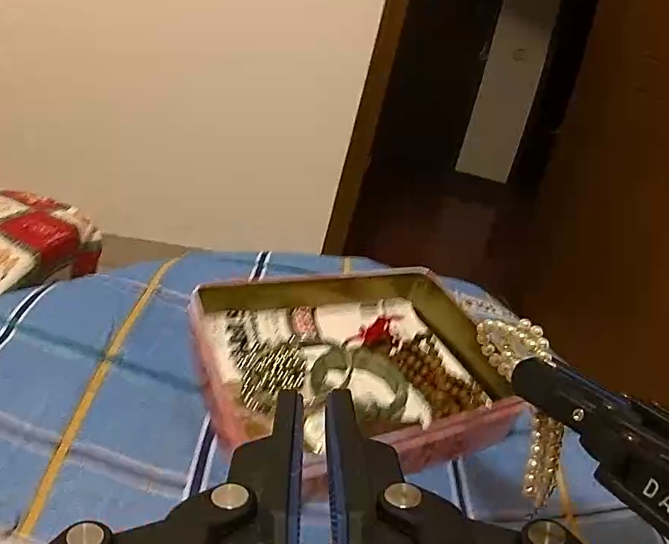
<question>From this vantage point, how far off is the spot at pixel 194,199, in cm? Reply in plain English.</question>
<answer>Along the camera's viewing axis, the spot at pixel 194,199 is 134.7 cm out.</answer>
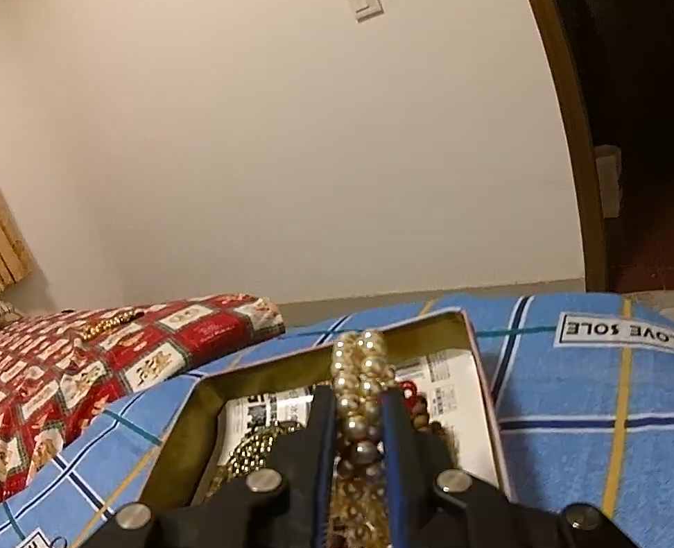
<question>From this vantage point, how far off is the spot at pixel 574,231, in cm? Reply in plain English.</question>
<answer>Along the camera's viewing axis, the spot at pixel 574,231 is 111.0 cm out.</answer>
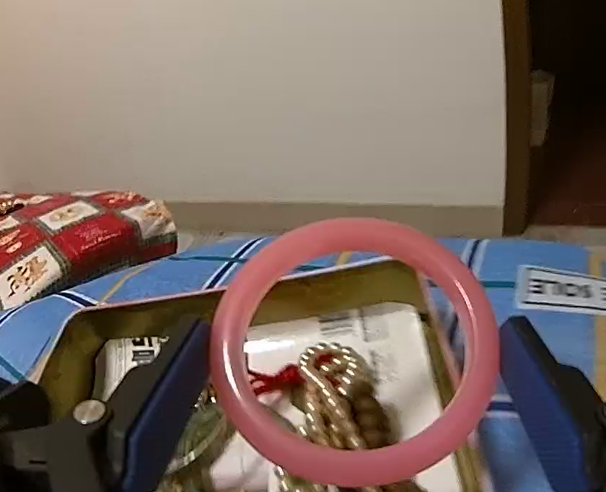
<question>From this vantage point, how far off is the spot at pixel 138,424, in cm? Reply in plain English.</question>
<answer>Along the camera's viewing axis, the spot at pixel 138,424 is 7.7 cm out.</answer>
